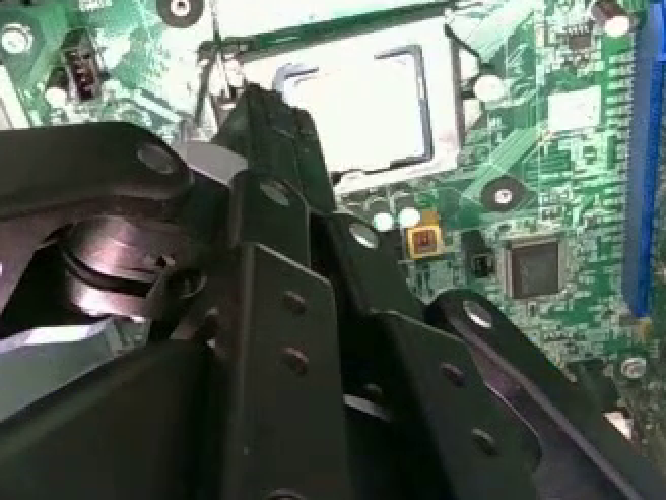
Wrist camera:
Q: what depth is point (68, 448) at
Report lengths in metres.
A: 0.069 m
Q: Tell me the distance from the camera to point (313, 314). Report lengths in metres.
A: 0.095 m
Q: What distance separates point (439, 427) from the camera (metres)?
A: 0.088 m
Q: Find the depth of point (86, 393). Report lengths in metres.
A: 0.076 m
Q: Find the depth of point (98, 311). Report lengths in metres.
A: 0.109 m
